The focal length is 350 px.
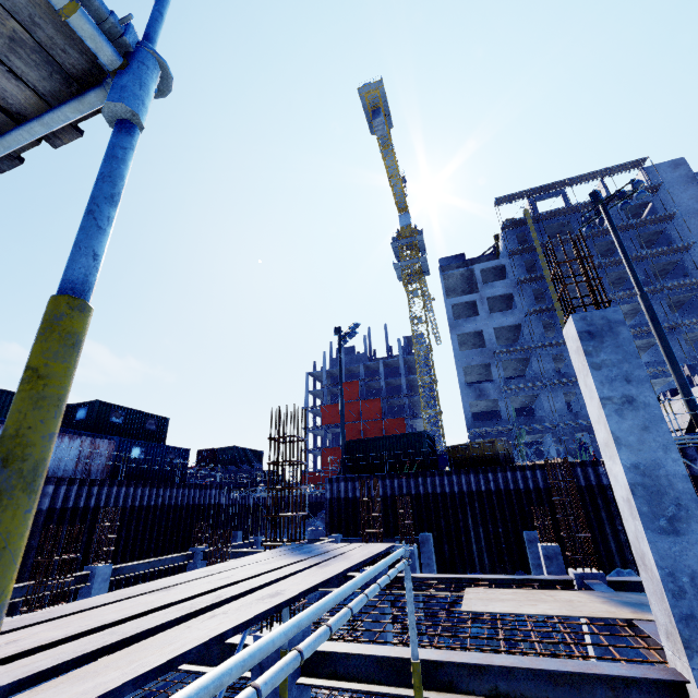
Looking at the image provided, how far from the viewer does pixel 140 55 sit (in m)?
1.20

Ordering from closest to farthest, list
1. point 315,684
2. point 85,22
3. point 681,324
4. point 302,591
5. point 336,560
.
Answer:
point 85,22 → point 302,591 → point 336,560 → point 315,684 → point 681,324

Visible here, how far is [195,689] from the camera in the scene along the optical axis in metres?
1.03

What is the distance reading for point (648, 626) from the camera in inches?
195

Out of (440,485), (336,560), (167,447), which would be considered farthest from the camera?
(167,447)

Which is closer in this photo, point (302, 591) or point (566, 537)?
point (302, 591)

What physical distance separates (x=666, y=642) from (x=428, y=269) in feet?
197

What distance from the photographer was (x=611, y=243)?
39844mm

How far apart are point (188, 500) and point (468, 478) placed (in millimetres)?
17381

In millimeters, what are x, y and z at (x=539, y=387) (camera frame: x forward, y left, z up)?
(35375, -19290, -3924)

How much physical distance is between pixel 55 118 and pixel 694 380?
2150 centimetres

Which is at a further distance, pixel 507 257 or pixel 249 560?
pixel 507 257

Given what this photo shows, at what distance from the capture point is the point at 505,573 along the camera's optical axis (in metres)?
18.2

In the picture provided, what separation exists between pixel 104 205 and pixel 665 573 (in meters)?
5.71

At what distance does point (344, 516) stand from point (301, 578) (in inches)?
840

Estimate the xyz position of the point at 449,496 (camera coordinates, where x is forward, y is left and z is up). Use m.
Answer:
(20.30, -5.87, -8.59)

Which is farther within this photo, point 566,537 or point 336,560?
point 566,537

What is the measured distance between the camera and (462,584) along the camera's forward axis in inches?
339

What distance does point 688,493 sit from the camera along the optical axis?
3938 mm

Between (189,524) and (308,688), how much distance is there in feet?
67.1

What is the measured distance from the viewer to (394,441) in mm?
23781

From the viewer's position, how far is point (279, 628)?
1.49m

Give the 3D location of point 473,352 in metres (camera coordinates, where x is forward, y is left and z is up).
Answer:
(38.88, -13.91, -0.43)
